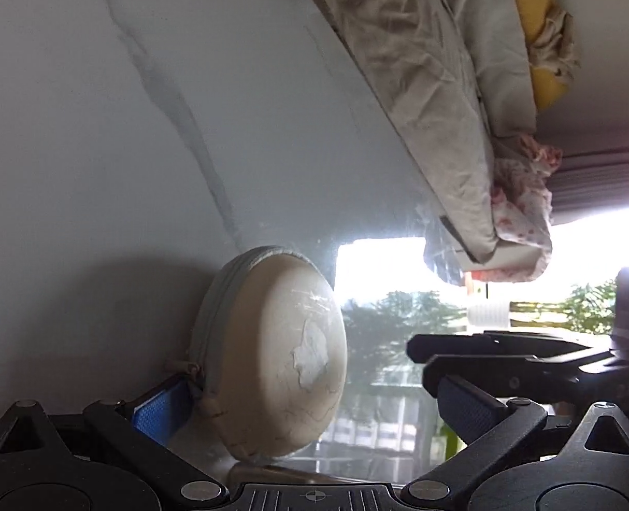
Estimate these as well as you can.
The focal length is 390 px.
Comparing the spot at (228, 72) and the case at (272, 351), the more distant object is the spot at (228, 72).
Along the camera's viewing axis, the floral cloth at (520, 191) is 143cm out.
The nearer to the camera, of the tabletop at (380, 280) and the spot at (254, 157), is the spot at (254, 157).
Comparing the spot at (457, 287) with the spot at (622, 107), the object at greater depth is the spot at (622, 107).
The camera's distance to the spot at (568, 203) comes out to 167cm.
